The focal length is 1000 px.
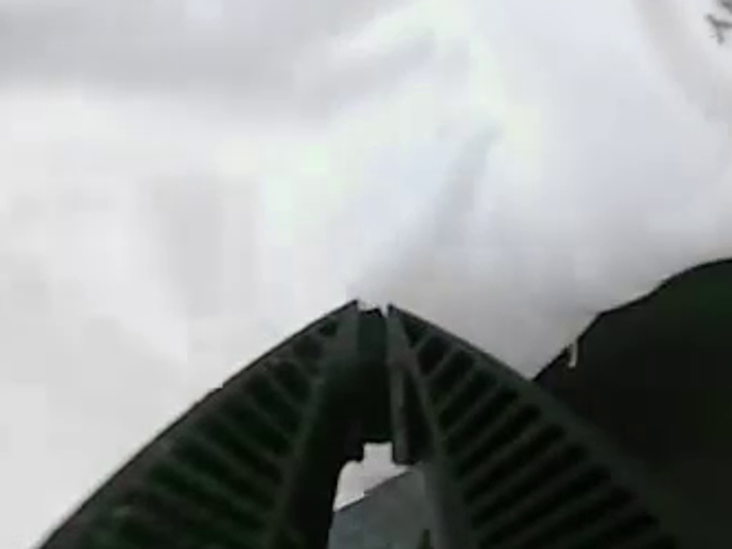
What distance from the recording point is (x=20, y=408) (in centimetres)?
15.8

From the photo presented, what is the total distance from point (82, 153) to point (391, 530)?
7.7cm

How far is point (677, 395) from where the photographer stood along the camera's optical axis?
0.145 metres

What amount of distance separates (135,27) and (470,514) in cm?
7.7

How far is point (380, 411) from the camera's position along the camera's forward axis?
0.401 ft

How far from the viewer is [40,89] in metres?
0.138

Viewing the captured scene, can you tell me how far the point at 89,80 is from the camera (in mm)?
137

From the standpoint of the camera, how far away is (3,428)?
16.1 centimetres

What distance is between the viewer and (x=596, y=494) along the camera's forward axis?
0.312ft

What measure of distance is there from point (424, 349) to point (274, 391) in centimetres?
1.8

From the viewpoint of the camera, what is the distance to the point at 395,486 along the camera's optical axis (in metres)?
0.163

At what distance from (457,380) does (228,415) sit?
0.026m

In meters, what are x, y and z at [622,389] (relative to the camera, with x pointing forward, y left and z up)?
(0.146, -0.038, -0.017)

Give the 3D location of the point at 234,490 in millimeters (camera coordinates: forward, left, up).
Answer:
(99, 12, -21)

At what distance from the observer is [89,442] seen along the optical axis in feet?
0.520

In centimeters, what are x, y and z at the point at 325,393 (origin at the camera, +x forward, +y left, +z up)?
(11.1, 0.4, -1.3)
